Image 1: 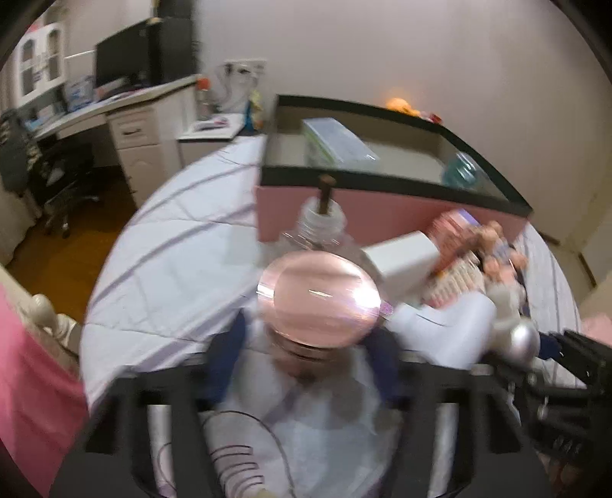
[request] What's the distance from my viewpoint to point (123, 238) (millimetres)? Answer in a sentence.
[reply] Point (123, 238) sits about 157mm away.
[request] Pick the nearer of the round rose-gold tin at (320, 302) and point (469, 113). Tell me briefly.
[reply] The round rose-gold tin at (320, 302).
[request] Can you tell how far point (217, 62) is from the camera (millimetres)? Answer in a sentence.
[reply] I'd estimate 961mm.
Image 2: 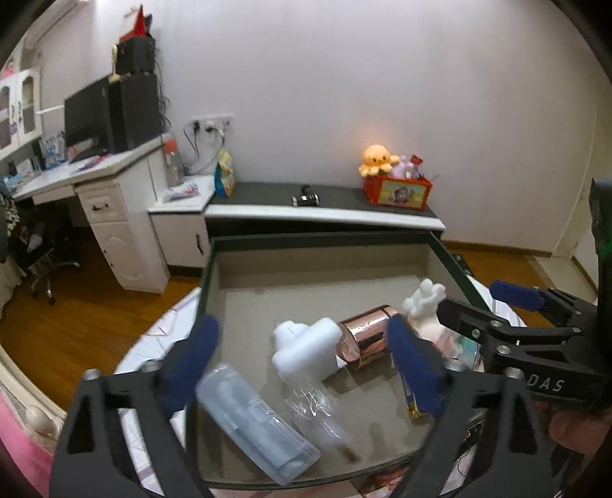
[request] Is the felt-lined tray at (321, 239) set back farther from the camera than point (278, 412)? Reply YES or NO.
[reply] YES
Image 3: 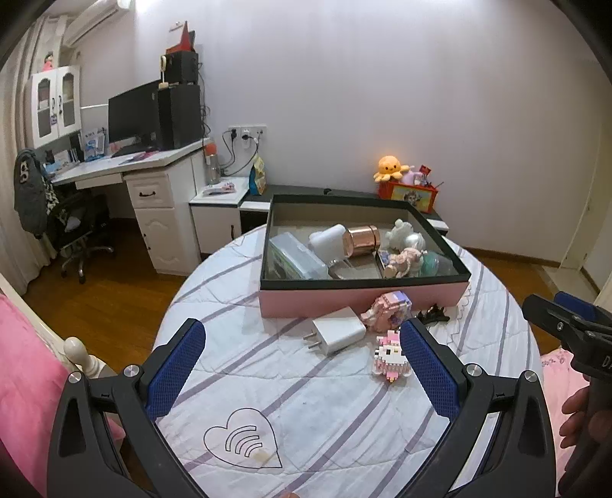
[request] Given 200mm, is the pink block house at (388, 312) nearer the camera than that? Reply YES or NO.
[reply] NO
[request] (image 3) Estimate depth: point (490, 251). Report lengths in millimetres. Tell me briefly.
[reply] 1598mm, roughly.
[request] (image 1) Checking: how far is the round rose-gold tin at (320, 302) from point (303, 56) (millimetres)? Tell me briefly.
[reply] Around 1366mm, point to point.
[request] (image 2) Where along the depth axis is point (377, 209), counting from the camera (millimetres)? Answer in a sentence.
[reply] Its depth is about 1097mm.
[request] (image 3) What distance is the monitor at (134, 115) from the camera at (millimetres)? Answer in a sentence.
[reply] Its depth is about 1070mm.
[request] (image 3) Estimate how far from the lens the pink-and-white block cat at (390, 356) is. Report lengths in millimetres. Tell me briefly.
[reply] Around 206mm.
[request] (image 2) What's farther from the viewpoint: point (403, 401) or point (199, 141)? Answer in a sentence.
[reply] It would be point (199, 141).
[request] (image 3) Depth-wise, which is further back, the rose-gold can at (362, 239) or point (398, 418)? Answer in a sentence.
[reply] The more distant is the rose-gold can at (362, 239).
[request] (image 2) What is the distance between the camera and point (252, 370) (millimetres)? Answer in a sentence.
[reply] It's 189mm away.
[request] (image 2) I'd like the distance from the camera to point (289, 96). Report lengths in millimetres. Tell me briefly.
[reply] Depth: 988mm.
